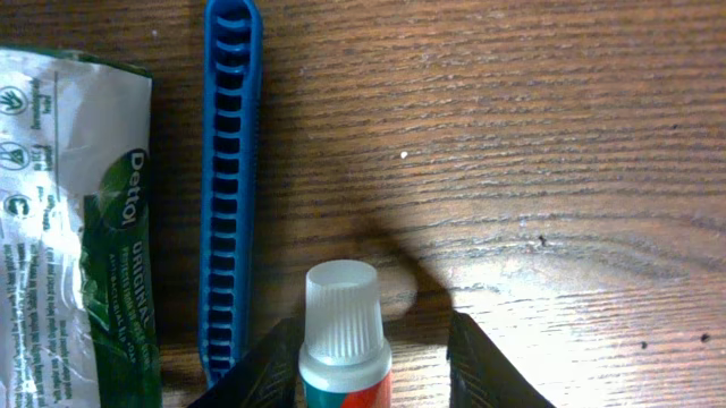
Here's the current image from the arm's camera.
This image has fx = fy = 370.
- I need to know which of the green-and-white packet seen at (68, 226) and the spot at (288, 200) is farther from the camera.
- The spot at (288, 200) sits farther back.
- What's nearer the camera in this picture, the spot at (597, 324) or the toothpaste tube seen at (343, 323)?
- The toothpaste tube seen at (343, 323) is closer to the camera.
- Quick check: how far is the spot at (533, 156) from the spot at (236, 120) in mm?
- Straight line: 72 millimeters.
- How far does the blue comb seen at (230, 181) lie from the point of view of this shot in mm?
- Close to 82 millimeters.
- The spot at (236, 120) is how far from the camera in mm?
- Approximately 80 millimeters.
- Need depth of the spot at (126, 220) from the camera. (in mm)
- 74 millimeters from the camera.
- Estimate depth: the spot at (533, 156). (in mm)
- I'd say 92 millimeters.
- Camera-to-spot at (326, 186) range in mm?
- Maybe 91 millimeters.
